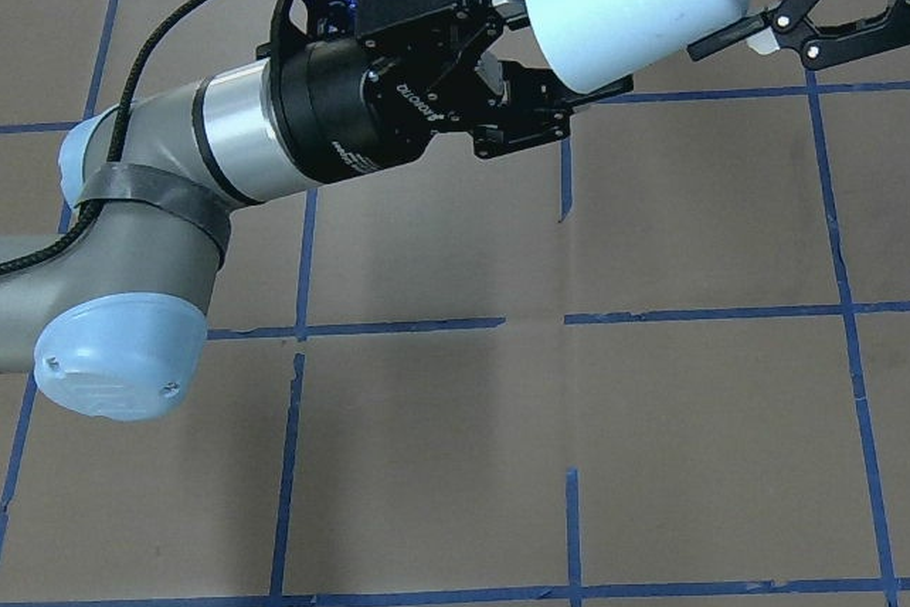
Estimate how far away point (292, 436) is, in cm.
85.3
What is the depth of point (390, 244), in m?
0.93
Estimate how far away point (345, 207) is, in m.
0.95
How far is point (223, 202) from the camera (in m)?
0.56
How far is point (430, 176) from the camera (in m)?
0.95
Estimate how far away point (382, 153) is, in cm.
52.5
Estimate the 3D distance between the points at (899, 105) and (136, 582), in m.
0.81
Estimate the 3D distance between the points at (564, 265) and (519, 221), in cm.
6.5
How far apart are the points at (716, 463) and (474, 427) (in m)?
0.21
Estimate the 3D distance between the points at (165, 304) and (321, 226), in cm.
44.2
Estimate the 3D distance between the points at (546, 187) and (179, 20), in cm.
44.6
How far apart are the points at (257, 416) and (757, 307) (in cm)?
44.9
